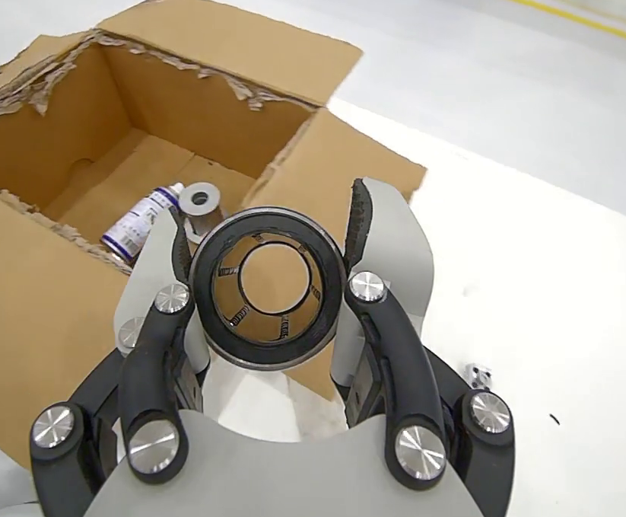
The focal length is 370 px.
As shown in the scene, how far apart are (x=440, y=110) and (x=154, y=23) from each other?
1.468m

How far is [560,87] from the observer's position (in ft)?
5.669

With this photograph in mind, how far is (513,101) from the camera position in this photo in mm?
1653

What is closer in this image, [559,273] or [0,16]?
[559,273]

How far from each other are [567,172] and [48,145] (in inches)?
68.22

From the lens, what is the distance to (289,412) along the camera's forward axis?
1.244ft

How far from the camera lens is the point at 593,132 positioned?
1.587 meters

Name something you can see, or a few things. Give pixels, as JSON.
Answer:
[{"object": "dark-rimmed metal ring", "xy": [261, 352]}]

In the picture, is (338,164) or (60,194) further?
(60,194)

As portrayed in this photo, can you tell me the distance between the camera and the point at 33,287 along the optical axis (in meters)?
0.248

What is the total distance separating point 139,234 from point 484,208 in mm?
441

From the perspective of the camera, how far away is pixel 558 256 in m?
0.473

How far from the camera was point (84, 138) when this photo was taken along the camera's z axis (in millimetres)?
446

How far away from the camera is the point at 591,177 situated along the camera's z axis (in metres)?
1.465

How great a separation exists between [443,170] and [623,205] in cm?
136.6

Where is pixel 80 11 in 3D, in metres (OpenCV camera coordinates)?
(-1.308, -1.353, 1.785)

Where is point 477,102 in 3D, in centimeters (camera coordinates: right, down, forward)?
(76.1, -72.0, 163.3)

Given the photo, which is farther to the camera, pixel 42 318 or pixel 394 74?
pixel 394 74
